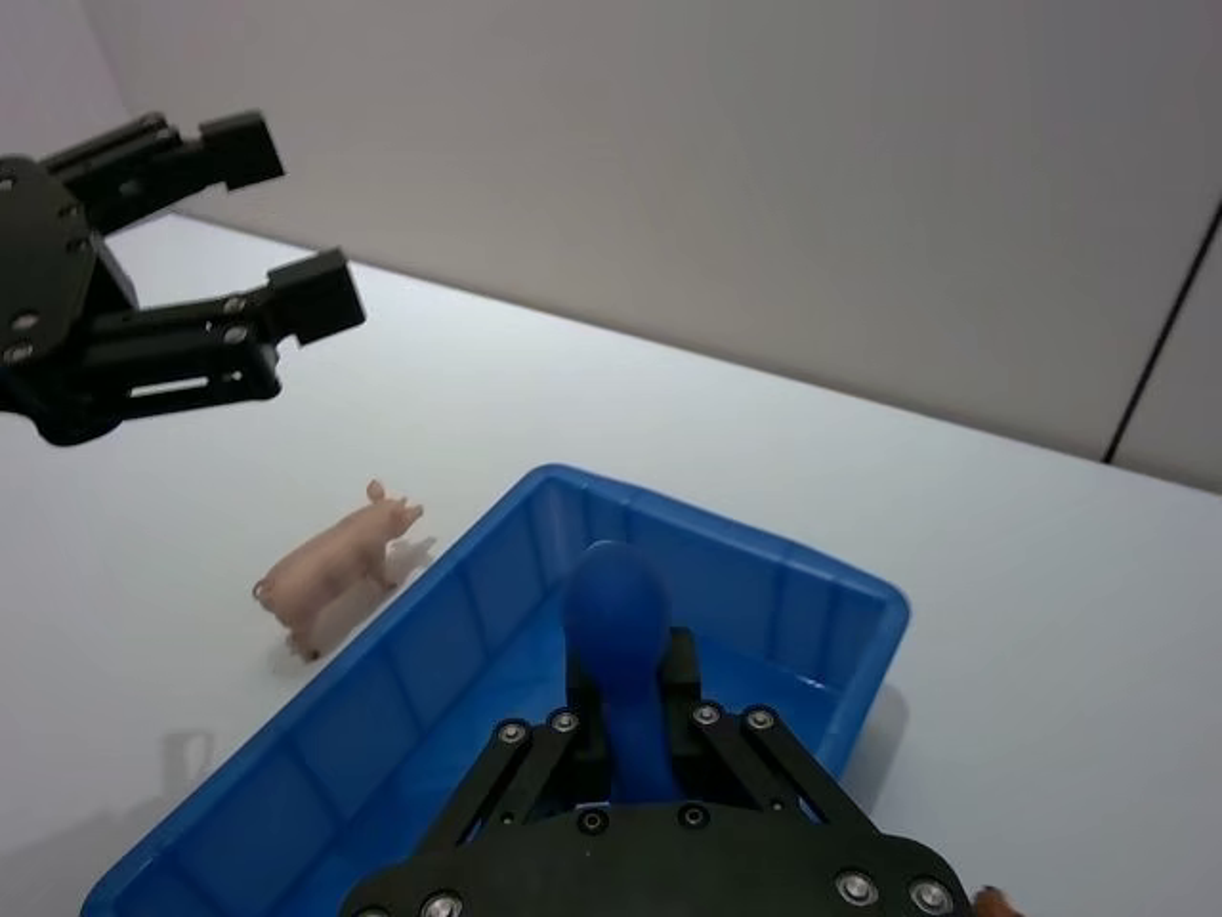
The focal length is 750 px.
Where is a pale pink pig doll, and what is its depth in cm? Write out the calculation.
Location: (340, 554)
Edges: (282, 623), (408, 506)
Apparent size = sqrt((408 - 282)**2 + (623 - 506)**2) = 172 px
True size ~ 8.4 cm
Distance from the camera = focal length * true size / apparent size = 750 * 8.4 / 172 = 36.6 cm
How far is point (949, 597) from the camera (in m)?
0.374
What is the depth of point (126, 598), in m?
0.417
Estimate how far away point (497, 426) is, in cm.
51.2
